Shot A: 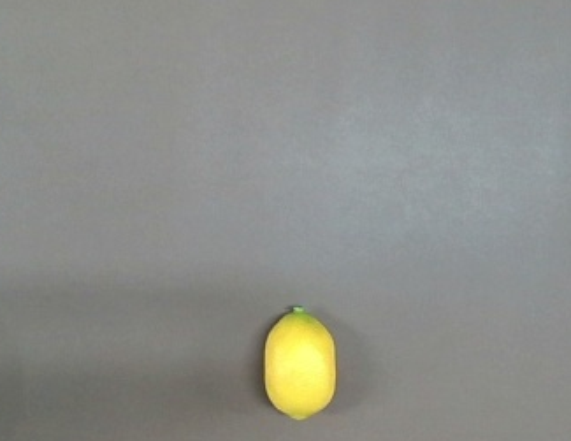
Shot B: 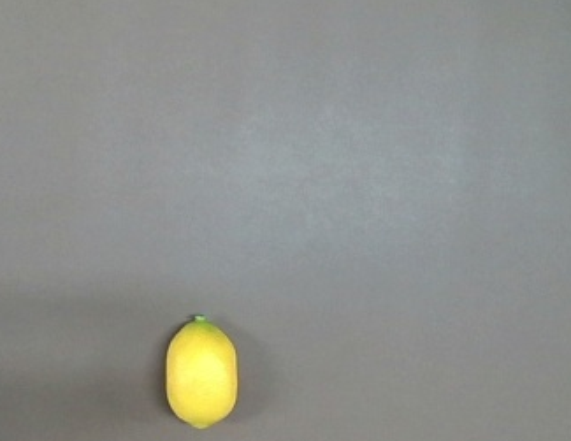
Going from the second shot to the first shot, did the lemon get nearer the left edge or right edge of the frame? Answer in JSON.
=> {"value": "right edge"}
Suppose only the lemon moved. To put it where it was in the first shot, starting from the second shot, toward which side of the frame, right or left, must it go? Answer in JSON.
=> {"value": "right"}
